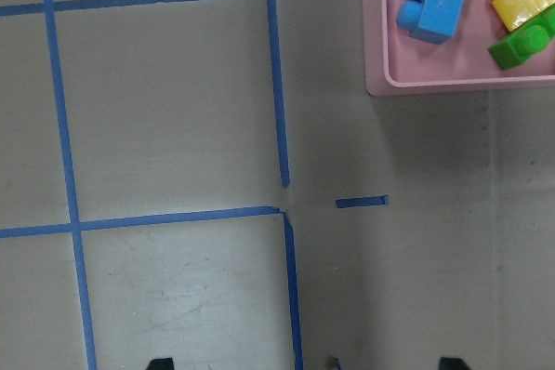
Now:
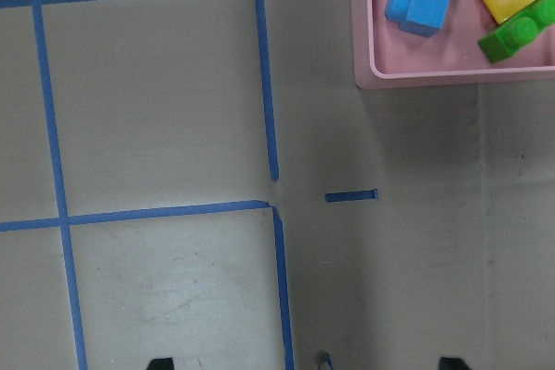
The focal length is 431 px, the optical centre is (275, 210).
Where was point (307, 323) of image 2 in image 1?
[317, 329]
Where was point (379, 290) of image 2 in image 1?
[389, 296]
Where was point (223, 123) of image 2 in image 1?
[234, 129]
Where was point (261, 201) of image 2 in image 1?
[272, 207]
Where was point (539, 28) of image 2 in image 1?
[550, 36]
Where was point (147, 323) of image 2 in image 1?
[157, 328]
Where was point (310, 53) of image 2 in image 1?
[322, 60]
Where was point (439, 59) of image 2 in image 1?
[449, 67]
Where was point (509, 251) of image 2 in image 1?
[518, 257]
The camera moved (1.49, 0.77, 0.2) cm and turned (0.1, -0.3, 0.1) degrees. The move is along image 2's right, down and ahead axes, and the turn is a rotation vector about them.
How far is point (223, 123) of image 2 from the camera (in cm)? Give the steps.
Same point in image 1: (234, 129)
Lens distortion: small
With the camera's turn undone = (234, 129) rotated by (-0.1, 0.3, -0.1) degrees = (236, 130)
Shift in x = 236 − 223 = 13 px
Pixels from centre = 236 − 275 = -39 px
Depth = (focal length × move right − pixels from centre × move ahead) ÷ shift = (431 × 1.49 − (-39) × 0.2) ÷ 13 = (642.19 − (-7.8)) ÷ 13 = 649.99 ÷ 13 = 50.0 cm
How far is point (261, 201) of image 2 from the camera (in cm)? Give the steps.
Same point in image 1: (272, 207)
Lens distortion: small
With the camera's turn undone = (272, 207) rotated by (-0.1, 0.3, -0.1) degrees = (274, 208)
Shift in x = 274 − 261 = 13 px
Pixels from centre = 274 − 275 = -1 px
Depth = (focal length × move right − pixels from centre × move ahead) ÷ shift = (431 × 1.49 − (-1) × 0.2) ÷ 13 = (642.19 − (-0.2)) ÷ 13 = 642.39 ÷ 13 = 49.4 cm
